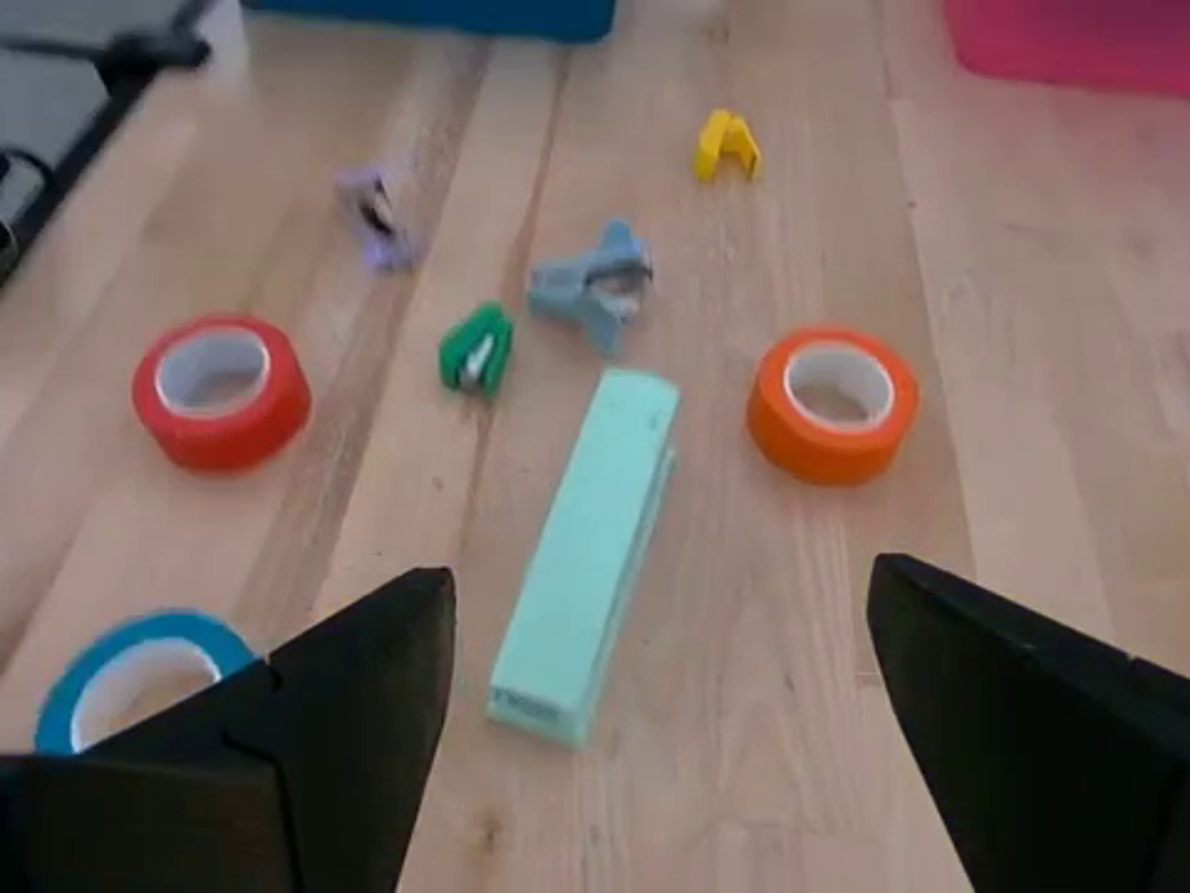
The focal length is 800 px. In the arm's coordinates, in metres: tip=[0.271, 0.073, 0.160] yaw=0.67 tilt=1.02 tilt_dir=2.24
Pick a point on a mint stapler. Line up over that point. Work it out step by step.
Mint stapler: at (586, 559)
Spot straight below the gripper: (622, 846)
Error right in the picture ≈ -0.011 m
Error up in the picture ≈ 0.070 m
Picture right, in the arm's axes = (cos(yaw), sin(yaw)) = (cos(0.67), sin(0.67)) = (0.784, 0.621)
Picture up, in the arm's axes = (-sin(yaw), cos(yaw)) = (-0.621, 0.784)
Move = error right * picture right + error up * picture up = -0.011 * (0.784, 0.621) + 0.070 * (-0.621, 0.784) = (-0.052, 0.048) m
Goal = tip + move = (0.271, 0.073) + (-0.052, 0.048) = (0.219, 0.121) m
Distance to move = sqrt((-0.052)^2 + 0.048^2) = 0.071 m
Already lined up (within 0.02 m)? 0.071 >= 0.02, so no
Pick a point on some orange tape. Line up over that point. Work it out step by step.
Orange tape: at (834, 405)
Spot straight below the gripper: (622, 846)
Error right in the picture ≈ 0.092 m
Error up in the picture ≈ 0.166 m
Picture right, in the arm's axes = (cos(yaw), sin(yaw)) = (cos(0.67), sin(0.67)) = (0.784, 0.621)
Picture up, in the arm's axes = (-sin(yaw), cos(yaw)) = (-0.621, 0.784)
Move = error right * picture right + error up * picture up = 0.092 * (0.784, 0.621) + 0.166 * (-0.621, 0.784) = (-0.031, 0.187) m
Goal = tip + move = (0.271, 0.073) + (-0.031, 0.187) = (0.240, 0.260) m
Distance to move = sqrt((-0.031)^2 + 0.187^2) = 0.190 m
Already lined up (within 0.02 m)? 0.190 >= 0.02, so no
